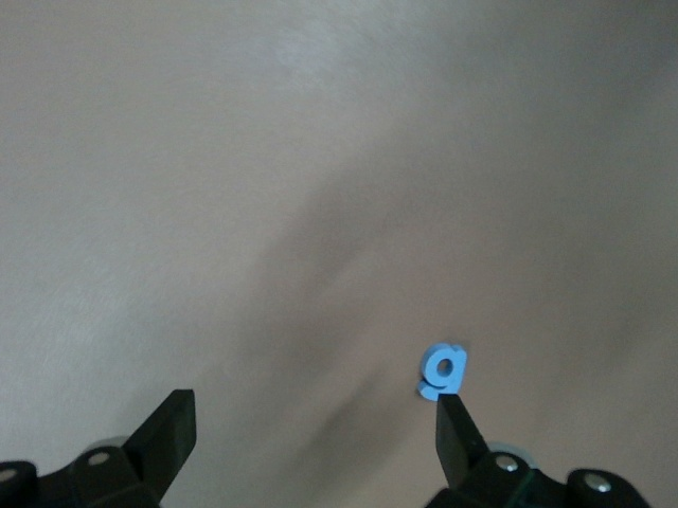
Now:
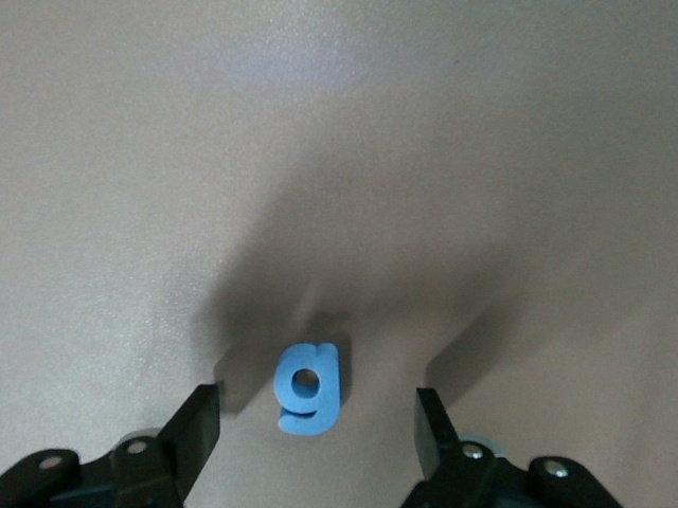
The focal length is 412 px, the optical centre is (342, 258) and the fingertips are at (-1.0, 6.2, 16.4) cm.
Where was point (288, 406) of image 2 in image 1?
[430, 381]
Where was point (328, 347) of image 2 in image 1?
[458, 347]
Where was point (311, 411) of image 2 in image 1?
[444, 385]
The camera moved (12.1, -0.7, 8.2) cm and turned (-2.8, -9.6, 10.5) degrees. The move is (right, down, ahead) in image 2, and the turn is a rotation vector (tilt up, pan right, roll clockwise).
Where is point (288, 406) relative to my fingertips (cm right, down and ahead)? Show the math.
Same point in image 1: (430, 381)
Lens distortion: small
With the camera's turn undone = (430, 381) rotated by (2.8, 9.6, -10.5) degrees = (524, 340)
Parallax in x = 524 - 288 = 236 px
Pixels from centre = 524 - 342 = 182 px
Depth = (focal length * move right - pixels from centre * move ahead) / parallax = (412 * 12.1 - 182 * 8.2) / 236 = (4985.2 - 1492.4) / 236 = 3492.8 / 236 = 14.8 cm
Right of the camera = (x - centre x) * depth / focal length = (288 - 342) * 14.8 / 412 = -1.9 cm
Down from the camera = (y - centre y) * depth / focal length = (406 - 258) * 14.8 / 412 = 5.3 cm
From the fingertips = (right, down, depth) - fingertips = (-1.9, 5.3, 14.8) - (-1.0, 6.2, 16.4) = (-0.9, -0.9, -1.6) cm
Is that point where the fingertips would close? maybe
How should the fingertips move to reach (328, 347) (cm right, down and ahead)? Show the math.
Same point in image 1: (458, 347)
Lens distortion: small
With the camera's turn undone = (458, 347) rotated by (2.8, 9.6, -10.5) degrees = (549, 301)
Parallax in x = 549 - 328 = 221 px
Pixels from centre = 549 - 342 = 207 px
Depth = (focal length * move right - pixels from centre * move ahead) / parallax = (412 * 12.1 - 207 * 8.2) / 221 = (4985.2 - 1697.4) / 221 = 3287.8 / 221 = 14.9 cm
Right of the camera = (x - centre x) * depth / focal length = (328 - 342) * 14.9 / 412 = -0.5 cm
Down from the camera = (y - centre y) * depth / focal length = (347 - 258) * 14.9 / 412 = 3.2 cm
From the fingertips = (right, down, depth) - fingertips = (-0.5, 3.2, 14.9) - (-1.0, 6.2, 16.4) = (0.5, -3.0, -1.5) cm
Is that point where the fingertips would close? no
